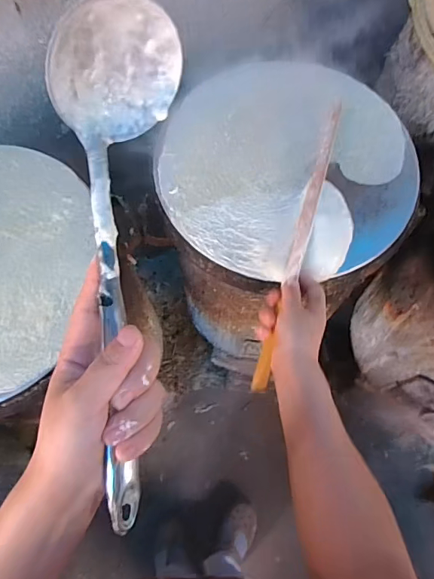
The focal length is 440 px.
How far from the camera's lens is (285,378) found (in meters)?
0.468

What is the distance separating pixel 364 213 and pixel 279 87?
22.9 cm

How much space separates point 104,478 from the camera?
0.906 feet

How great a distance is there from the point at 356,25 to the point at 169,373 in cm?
105.7

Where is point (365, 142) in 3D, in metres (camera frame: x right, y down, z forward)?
(0.217, -0.213, 0.646)

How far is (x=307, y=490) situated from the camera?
1.334ft

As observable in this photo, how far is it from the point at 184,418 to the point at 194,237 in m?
0.923

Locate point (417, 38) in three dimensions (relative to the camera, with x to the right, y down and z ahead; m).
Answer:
(0.359, -0.448, 0.796)

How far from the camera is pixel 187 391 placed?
140.2 cm

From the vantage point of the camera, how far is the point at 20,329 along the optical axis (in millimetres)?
539

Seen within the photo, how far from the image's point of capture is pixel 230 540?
3.902 feet

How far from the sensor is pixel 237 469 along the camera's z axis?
4.310ft

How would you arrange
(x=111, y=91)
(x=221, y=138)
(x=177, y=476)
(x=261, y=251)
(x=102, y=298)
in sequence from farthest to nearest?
(x=177, y=476)
(x=221, y=138)
(x=261, y=251)
(x=111, y=91)
(x=102, y=298)

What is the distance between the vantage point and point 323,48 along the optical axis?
0.664m

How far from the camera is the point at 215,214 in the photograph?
60.8 cm

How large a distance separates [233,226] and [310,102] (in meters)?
0.229

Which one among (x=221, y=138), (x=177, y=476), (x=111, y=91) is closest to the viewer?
(x=111, y=91)

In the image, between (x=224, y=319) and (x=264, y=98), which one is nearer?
(x=264, y=98)

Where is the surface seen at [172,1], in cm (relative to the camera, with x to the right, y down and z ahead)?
(-8.3, -54.5, 84.1)

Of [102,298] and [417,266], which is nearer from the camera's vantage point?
[102,298]

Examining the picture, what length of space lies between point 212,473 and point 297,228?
3.224 feet

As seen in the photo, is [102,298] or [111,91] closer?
[102,298]

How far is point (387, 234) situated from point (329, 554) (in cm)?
40.5
